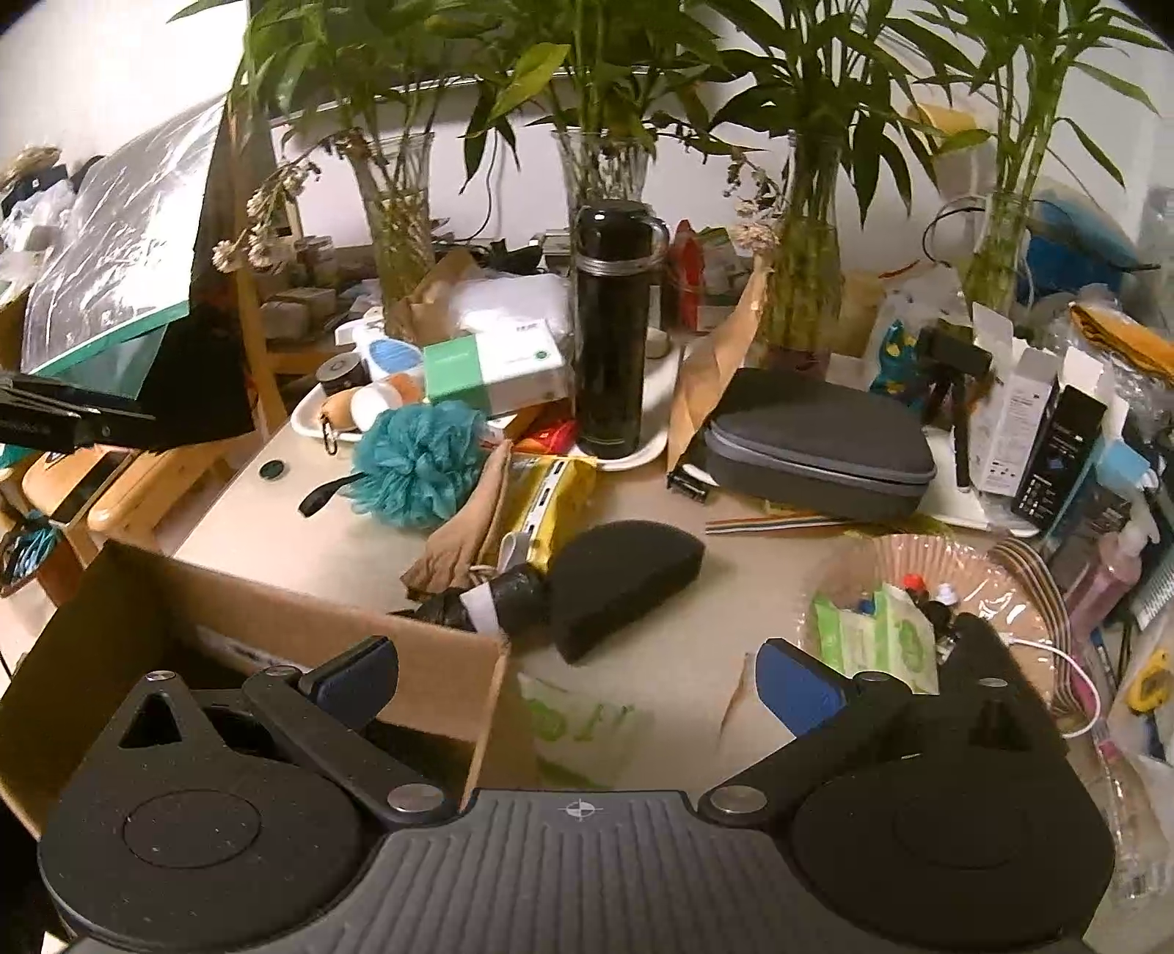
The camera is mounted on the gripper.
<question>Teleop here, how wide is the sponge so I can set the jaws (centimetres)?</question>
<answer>About 7.4 cm</answer>
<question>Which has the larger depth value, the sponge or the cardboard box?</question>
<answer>The sponge</answer>
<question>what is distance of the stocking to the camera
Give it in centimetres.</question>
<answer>About 39.7 cm</answer>
